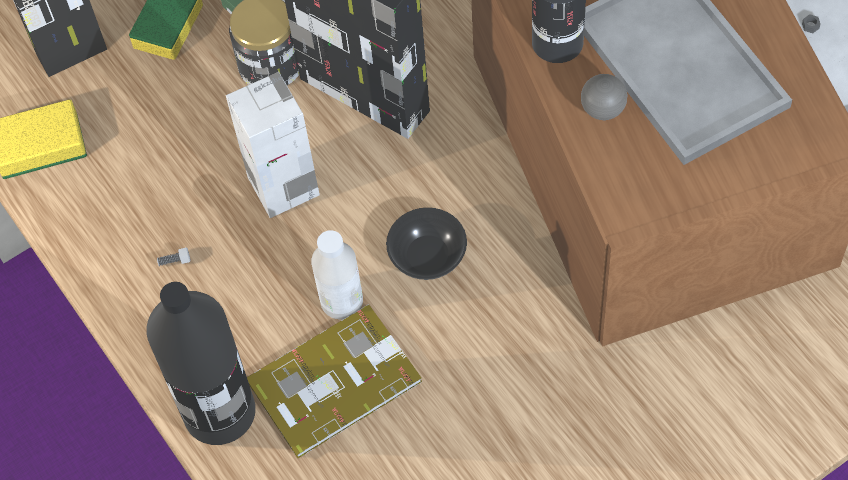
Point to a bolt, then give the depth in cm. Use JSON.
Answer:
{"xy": [175, 257], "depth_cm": 220.4}

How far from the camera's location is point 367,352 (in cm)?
213.0

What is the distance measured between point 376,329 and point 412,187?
0.689ft

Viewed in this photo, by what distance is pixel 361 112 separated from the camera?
7.563 ft

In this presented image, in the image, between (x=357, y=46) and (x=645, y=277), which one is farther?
(x=357, y=46)

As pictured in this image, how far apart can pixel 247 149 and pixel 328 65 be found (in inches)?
7.40

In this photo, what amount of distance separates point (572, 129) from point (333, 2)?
0.342 metres

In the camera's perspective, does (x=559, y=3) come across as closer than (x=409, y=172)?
Yes

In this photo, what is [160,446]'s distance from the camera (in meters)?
2.848

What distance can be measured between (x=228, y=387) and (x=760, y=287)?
2.153ft

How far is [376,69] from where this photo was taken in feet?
7.158

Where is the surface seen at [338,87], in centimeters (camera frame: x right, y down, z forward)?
(-11.1, -19.8, 228.7)

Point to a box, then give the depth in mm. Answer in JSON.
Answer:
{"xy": [273, 144], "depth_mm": 2105}

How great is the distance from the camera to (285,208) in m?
2.237

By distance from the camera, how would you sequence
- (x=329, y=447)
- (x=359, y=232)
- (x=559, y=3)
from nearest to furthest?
(x=559, y=3)
(x=329, y=447)
(x=359, y=232)

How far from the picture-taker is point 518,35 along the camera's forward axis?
205.2 centimetres

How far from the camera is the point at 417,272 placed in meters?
2.184

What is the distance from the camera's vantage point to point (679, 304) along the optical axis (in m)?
2.100

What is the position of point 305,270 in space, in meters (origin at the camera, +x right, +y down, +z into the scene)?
(-0.148, 0.038, 2.201)
